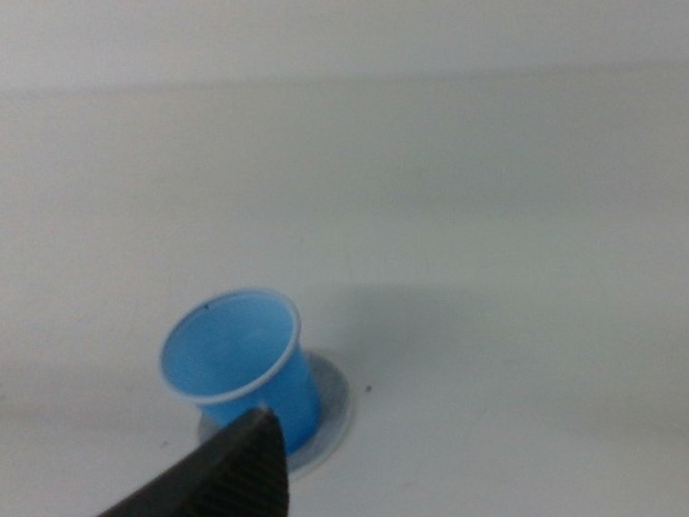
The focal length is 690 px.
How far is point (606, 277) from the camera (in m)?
0.437
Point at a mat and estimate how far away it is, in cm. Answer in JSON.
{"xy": [334, 408], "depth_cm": 39.7}
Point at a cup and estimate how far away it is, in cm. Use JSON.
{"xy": [239, 357], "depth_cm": 37.7}
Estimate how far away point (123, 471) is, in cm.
38.9
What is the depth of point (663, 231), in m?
0.458
